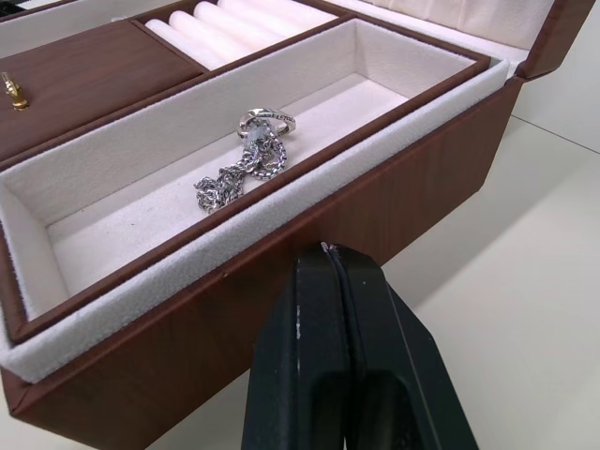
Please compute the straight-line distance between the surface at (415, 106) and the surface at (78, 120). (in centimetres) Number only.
10.8
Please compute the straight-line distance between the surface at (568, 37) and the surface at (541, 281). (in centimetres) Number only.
8.1
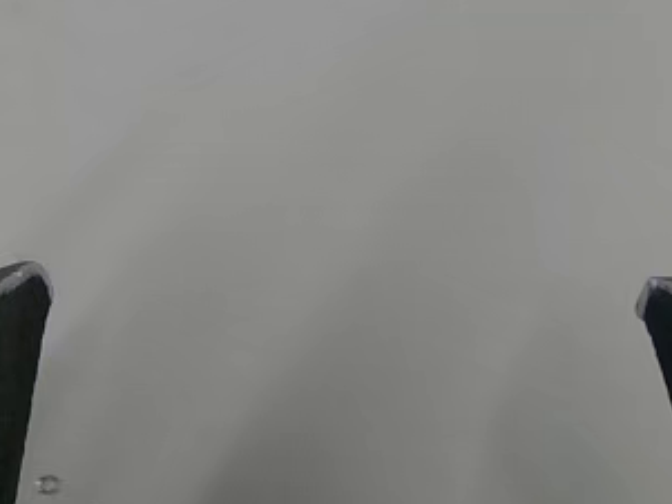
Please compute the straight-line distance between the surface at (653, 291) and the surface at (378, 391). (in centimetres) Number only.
4.6
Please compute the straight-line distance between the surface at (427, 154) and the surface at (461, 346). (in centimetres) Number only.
3.7
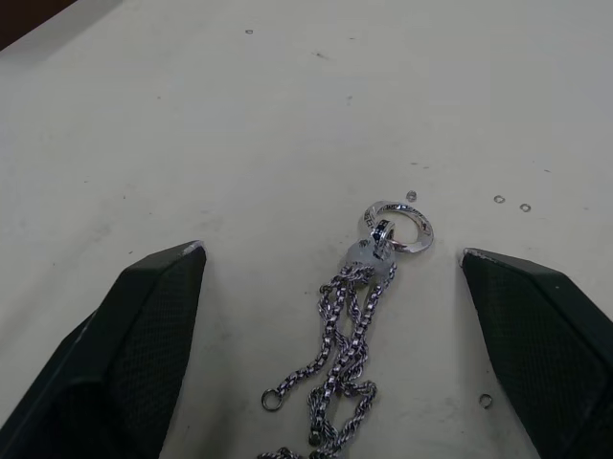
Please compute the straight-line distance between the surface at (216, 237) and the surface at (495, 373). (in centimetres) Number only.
8.0
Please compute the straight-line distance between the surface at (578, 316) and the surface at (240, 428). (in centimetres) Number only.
7.1
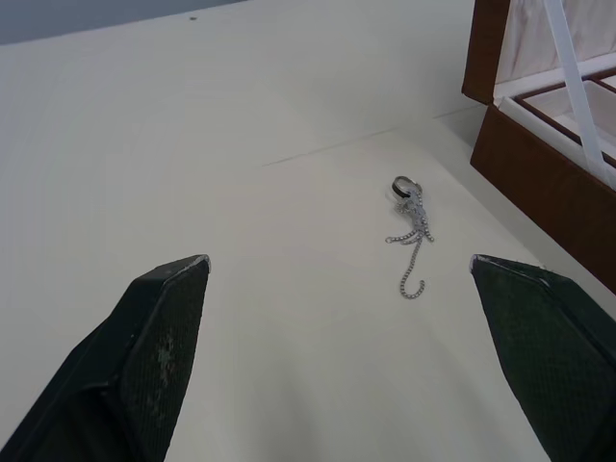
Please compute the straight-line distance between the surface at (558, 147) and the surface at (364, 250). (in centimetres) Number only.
13.3
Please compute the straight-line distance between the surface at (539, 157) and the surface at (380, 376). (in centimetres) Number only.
16.9
